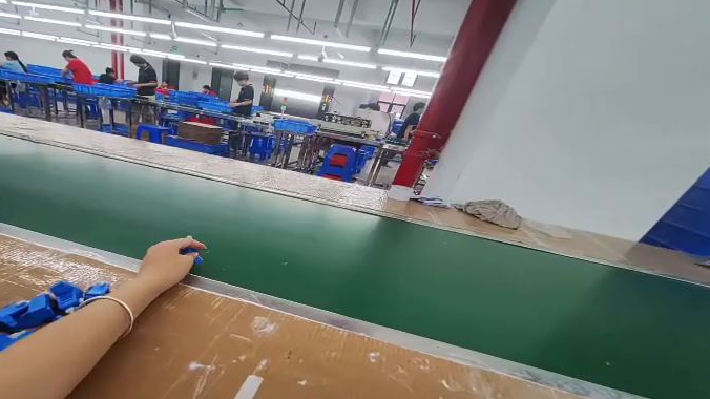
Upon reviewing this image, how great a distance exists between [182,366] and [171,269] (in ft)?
0.514

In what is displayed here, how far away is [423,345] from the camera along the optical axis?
1.401 feet

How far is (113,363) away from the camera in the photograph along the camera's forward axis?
279mm

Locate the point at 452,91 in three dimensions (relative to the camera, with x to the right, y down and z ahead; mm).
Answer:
(481, -724, 1936)

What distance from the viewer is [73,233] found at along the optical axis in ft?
2.123

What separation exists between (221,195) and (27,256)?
543 millimetres

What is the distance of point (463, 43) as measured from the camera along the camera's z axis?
176.6cm

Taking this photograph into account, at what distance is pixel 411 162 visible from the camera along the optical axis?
205.1 centimetres

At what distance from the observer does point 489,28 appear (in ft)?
6.063

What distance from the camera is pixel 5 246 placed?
0.432 metres

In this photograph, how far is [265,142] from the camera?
5.540m

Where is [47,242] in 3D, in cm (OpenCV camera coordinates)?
(-50.7, 9.1, 47.4)

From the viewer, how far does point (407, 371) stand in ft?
1.216

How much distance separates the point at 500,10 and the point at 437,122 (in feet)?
2.273

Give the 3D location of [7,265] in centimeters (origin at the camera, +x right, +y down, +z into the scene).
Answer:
(-48.5, 11.9, 38.7)

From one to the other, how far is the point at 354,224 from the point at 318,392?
0.835 meters
